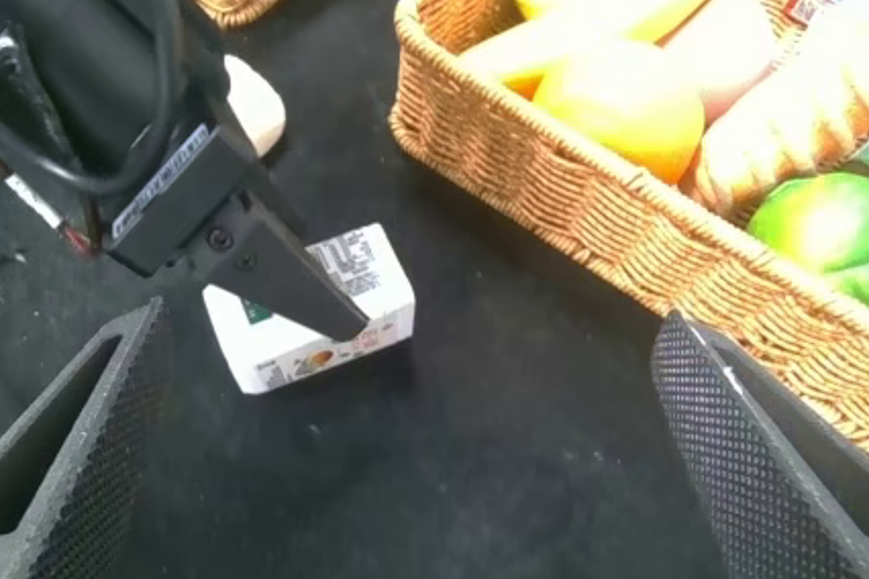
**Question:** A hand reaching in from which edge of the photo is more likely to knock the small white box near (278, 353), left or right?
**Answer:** left

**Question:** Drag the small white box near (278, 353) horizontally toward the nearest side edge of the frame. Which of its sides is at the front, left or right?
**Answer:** left

